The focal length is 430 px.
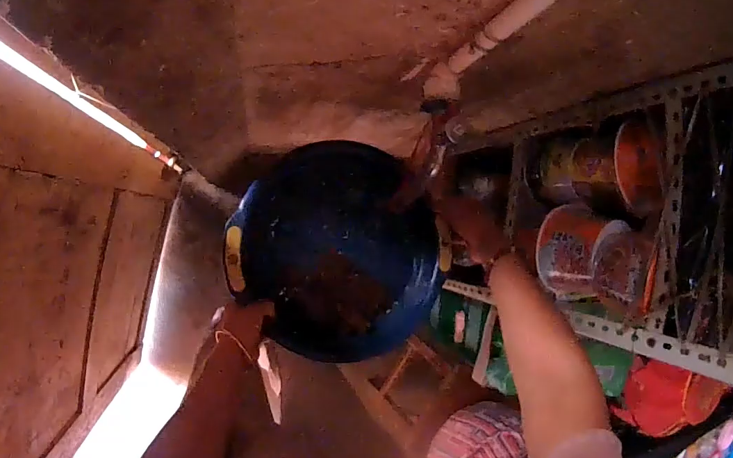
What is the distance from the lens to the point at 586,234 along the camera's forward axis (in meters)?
0.521

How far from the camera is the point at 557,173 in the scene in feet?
2.066

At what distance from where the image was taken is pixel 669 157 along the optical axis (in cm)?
37.7

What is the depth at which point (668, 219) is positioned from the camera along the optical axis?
373 mm

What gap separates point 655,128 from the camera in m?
0.398

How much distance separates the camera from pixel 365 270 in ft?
2.173

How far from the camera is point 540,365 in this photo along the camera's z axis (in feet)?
1.187

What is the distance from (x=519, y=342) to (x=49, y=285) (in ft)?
1.844

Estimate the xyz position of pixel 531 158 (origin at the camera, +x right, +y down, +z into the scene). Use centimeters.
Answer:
(28.8, -12.0, 69.9)

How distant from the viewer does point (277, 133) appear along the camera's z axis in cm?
86.5

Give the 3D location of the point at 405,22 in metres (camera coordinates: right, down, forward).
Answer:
(0.040, -0.189, 0.362)

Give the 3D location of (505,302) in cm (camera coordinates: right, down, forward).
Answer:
(15.4, 8.0, 45.1)

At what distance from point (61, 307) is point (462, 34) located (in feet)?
2.001

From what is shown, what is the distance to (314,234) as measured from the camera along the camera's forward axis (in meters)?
0.643

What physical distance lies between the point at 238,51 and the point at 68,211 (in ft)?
0.997

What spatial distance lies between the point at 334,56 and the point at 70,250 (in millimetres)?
432
